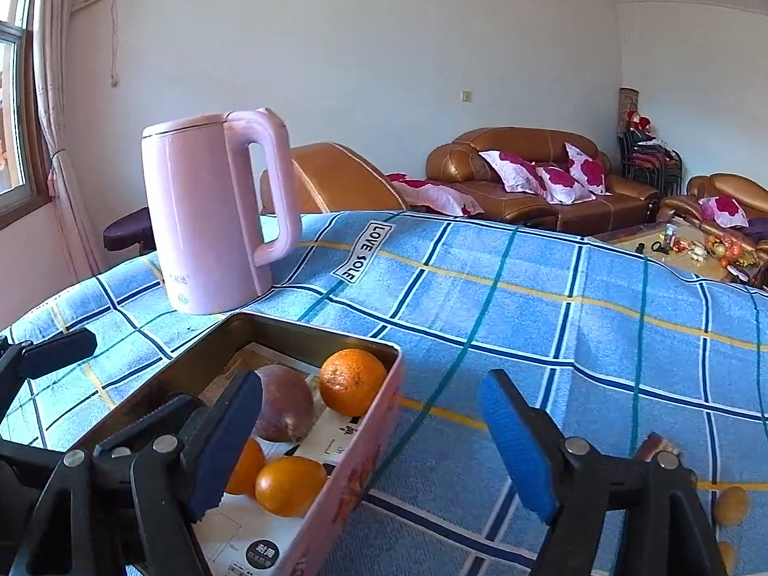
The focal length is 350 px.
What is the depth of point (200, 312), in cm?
35.3
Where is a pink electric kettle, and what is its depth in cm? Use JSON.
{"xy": [215, 256], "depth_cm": 34.4}
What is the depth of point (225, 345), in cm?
26.6
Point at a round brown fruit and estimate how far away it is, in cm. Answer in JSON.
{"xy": [287, 405], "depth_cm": 19.3}
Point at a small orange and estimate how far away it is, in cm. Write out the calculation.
Position in the image: (353, 376)
Edge pixels: (334, 410), (364, 350)
Size in the image = √((364 − 334)² + (410 − 350)²) = 67 px
Physical size ≈ 4.4 cm
Depth = focal length × physical size / size in the image = 350 × 4.4 / 67 = 23.0 cm
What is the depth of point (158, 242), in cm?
34.6
